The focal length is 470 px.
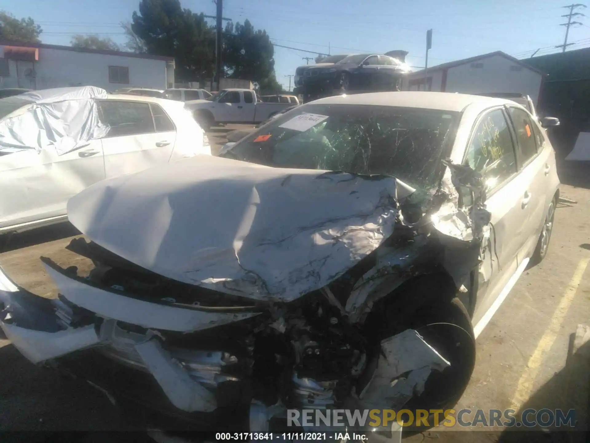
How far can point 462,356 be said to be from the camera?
7.98ft

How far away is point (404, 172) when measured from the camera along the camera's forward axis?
291 centimetres

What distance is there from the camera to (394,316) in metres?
2.16

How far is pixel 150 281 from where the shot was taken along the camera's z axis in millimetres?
2256

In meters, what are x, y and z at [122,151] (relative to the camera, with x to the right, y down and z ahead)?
(-2.05, -0.83, 5.55)

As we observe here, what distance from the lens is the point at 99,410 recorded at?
2736 mm

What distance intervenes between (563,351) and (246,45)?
4309cm

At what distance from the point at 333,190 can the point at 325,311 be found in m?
0.63

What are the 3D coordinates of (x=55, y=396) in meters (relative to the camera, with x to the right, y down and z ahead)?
(-1.46, 1.07, 2.85)

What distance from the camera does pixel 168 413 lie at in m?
2.04

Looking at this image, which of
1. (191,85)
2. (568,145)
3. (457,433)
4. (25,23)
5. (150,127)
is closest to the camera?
(457,433)

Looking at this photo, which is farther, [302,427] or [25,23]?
[25,23]

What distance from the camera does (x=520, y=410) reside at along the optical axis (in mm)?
2848

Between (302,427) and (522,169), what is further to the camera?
(522,169)

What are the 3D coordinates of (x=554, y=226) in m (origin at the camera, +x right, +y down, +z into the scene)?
(3.75, 0.08, 6.74)

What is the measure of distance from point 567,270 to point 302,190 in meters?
4.02

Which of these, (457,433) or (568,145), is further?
(568,145)

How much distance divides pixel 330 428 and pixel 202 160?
198 cm

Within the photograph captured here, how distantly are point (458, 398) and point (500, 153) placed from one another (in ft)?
5.80

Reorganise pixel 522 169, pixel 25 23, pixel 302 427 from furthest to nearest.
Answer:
1. pixel 25 23
2. pixel 522 169
3. pixel 302 427

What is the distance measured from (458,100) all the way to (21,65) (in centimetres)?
2640

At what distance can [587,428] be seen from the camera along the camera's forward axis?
2459mm

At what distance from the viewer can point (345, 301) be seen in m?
2.10
